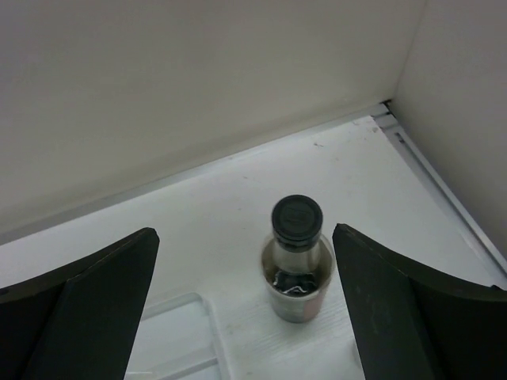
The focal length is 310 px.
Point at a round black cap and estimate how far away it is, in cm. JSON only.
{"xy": [296, 217], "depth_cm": 18.0}
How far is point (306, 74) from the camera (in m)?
0.450
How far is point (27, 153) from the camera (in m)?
0.400
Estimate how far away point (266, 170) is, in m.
0.504
